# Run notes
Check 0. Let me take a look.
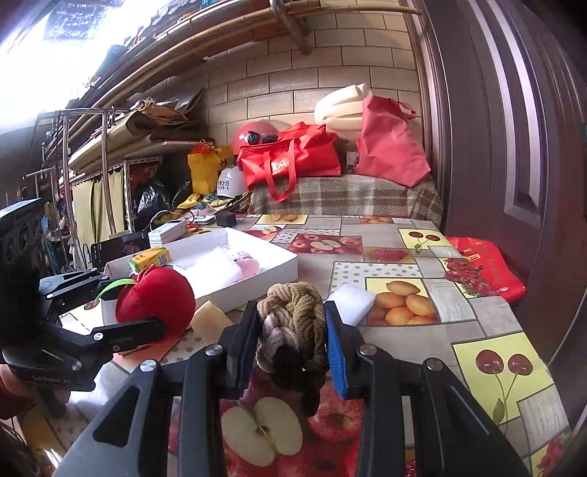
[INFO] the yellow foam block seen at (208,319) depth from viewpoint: 8in.
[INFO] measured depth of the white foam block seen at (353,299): 11in.
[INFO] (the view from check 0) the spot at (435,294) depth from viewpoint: 11in.
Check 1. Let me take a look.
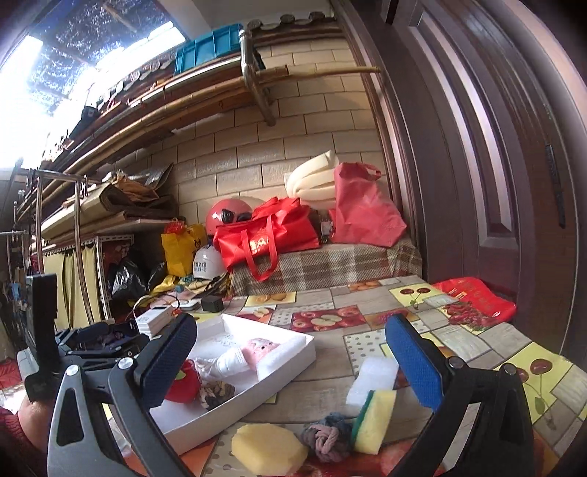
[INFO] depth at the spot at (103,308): 34in.
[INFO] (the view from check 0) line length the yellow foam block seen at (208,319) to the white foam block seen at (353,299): 7in.
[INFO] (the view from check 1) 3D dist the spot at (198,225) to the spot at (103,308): 28in.
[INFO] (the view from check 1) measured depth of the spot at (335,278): 32in.
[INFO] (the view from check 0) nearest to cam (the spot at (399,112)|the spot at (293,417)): The spot at (293,417).
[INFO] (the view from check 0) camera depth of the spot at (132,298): 5in.
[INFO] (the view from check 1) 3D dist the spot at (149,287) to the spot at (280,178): 35in.
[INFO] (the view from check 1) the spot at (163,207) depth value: 44in.
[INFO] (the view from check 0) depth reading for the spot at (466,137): 21in.
